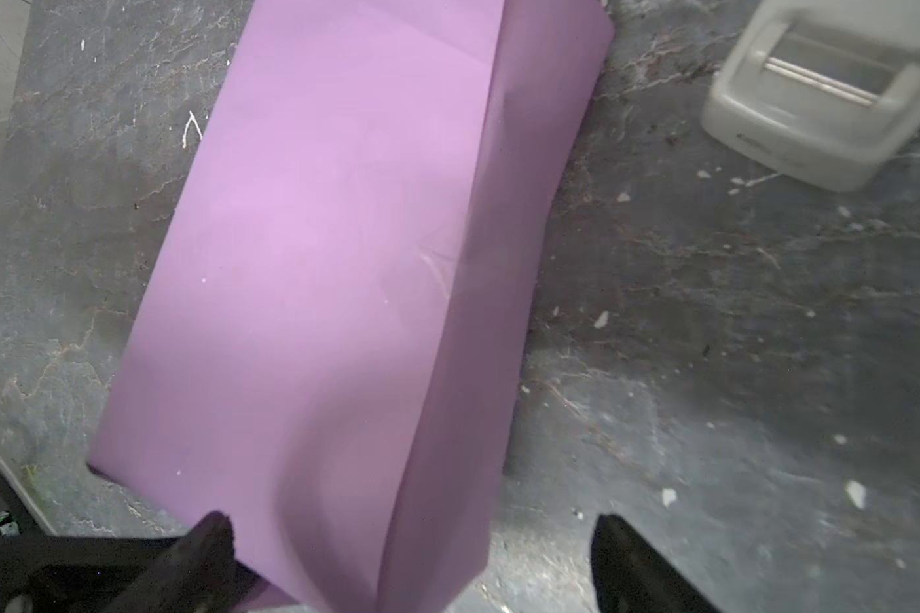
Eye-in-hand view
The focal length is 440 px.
What is the forward (approach-axis) distance from the jaw tips to the paper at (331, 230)? (Unit: mm)
68 millimeters.
Is the paper rightward of where the gripper currently is? Return a boolean.
False
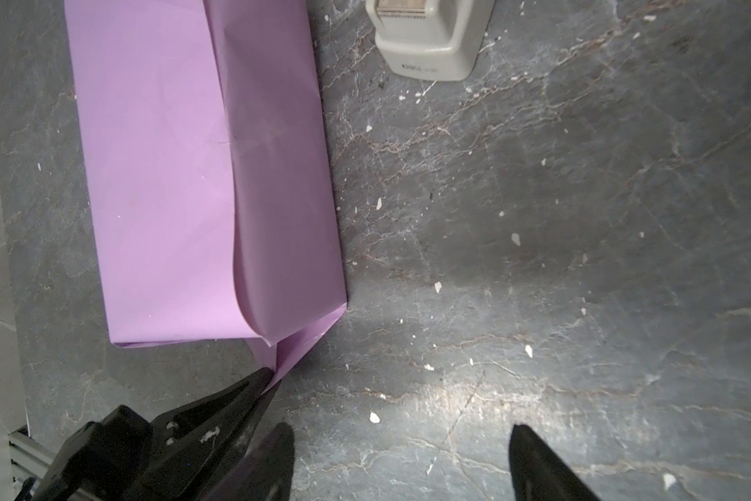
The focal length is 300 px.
What is the forward (approach-axis) distance from the jaw tips to the parcel at (180, 184)? (Unit: mm)
94 millimeters.
Is the parcel at (180, 184) rightward of where the gripper currently is? Return a boolean.
False
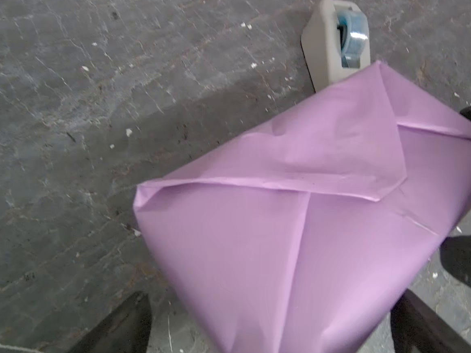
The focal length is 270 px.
Is the folded paper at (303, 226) rightward of where the gripper currently is? Return a boolean.
True
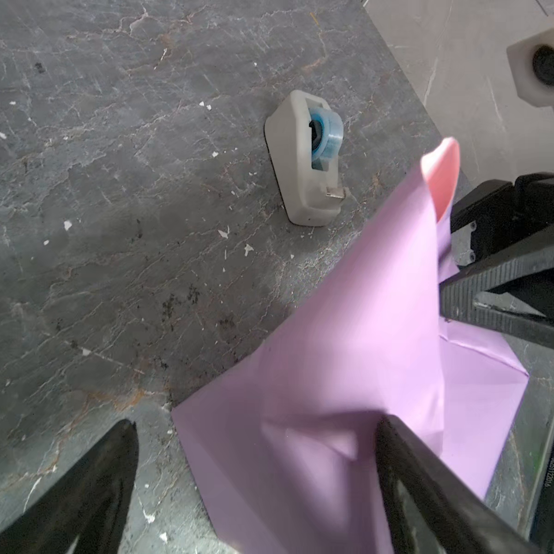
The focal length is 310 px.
Is the grey-white tape dispenser rightward of where the gripper currently is? Return a boolean.
True
